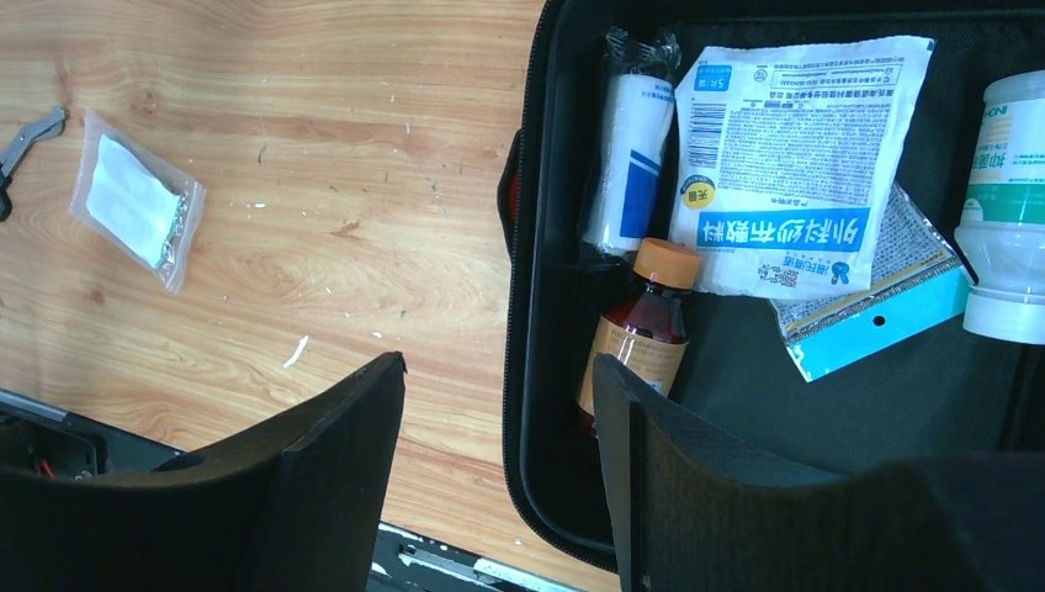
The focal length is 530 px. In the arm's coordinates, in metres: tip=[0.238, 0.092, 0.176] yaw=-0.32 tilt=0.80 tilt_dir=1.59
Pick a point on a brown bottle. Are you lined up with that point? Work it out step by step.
Brown bottle: pixel (640, 333)
Going straight down, the gripper lands at: (594, 300)
Gap right in the image ≈ 0.028 m
Gap up in the image ≈ -0.010 m
Image right, in the arm's axes = (cos(yaw), sin(yaw)) = (cos(-0.32), sin(-0.32)) = (0.949, -0.315)
Image up, in the arm's axes = (-sin(yaw), cos(yaw)) = (0.315, 0.949)
Move = gap right × image right + gap up × image up = 0.028 × (0.949, -0.315) + (-0.010) × (0.315, 0.949) = (0.023, -0.018) m
New position = tip + move = (0.238, 0.092) + (0.023, -0.018) = (0.261, 0.074) m
Distance to move = √(0.023² + (-0.018)²) = 0.029 m
Lined up (within 0.02 m)? 0.029 ≥ 0.02, so no
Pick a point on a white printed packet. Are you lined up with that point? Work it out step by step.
White printed packet: pixel (796, 111)
Going straight down, the gripper lands at: (594, 300)
Gap right in the image ≈ 0.088 m
Gap up in the image ≈ 0.085 m
Image right, in the arm's axes = (cos(yaw), sin(yaw)) = (cos(-0.32), sin(-0.32)) = (0.949, -0.315)
Image up, in the arm's axes = (-sin(yaw), cos(yaw)) = (0.315, 0.949)
Move = gap right × image right + gap up × image up = 0.088 × (0.949, -0.315) + 0.085 × (0.315, 0.949) = (0.110, 0.053) m
New position = tip + move = (0.238, 0.092) + (0.110, 0.053) = (0.348, 0.145) m
Distance to move = √(0.110² + 0.053²) = 0.122 m
Lined up (within 0.02 m)? 0.122 ≥ 0.02, so no
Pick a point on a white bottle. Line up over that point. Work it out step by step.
White bottle: pixel (1000, 234)
Going straight down, the gripper lands at: (594, 300)
Gap right in the image ≈ 0.161 m
Gap up in the image ≈ 0.035 m
Image right, in the arm's axes = (cos(yaw), sin(yaw)) = (cos(-0.32), sin(-0.32)) = (0.949, -0.315)
Image up, in the arm's axes = (-sin(yaw), cos(yaw)) = (0.315, 0.949)
Move = gap right × image right + gap up × image up = 0.161 × (0.949, -0.315) + 0.035 × (0.315, 0.949) = (0.164, -0.018) m
New position = tip + move = (0.238, 0.092) + (0.164, -0.018) = (0.402, 0.074) m
Distance to move = √(0.164² + (-0.018)²) = 0.165 m
Lined up already (within 0.02 m)? 0.165 ≥ 0.02, so no
